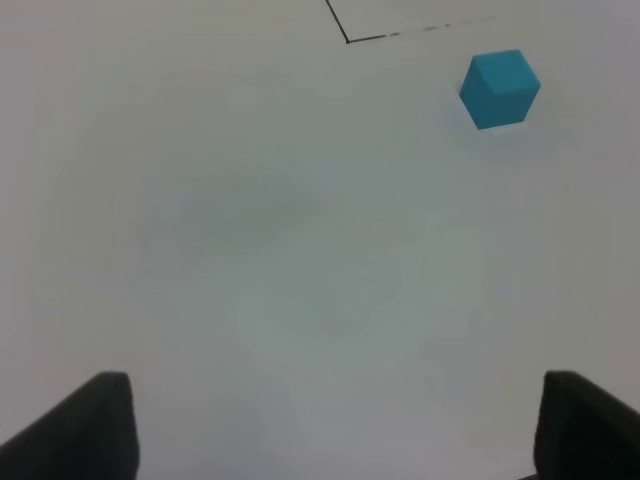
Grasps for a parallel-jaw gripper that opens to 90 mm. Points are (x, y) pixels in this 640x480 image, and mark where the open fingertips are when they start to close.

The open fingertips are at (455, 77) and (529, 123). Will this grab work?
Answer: Yes

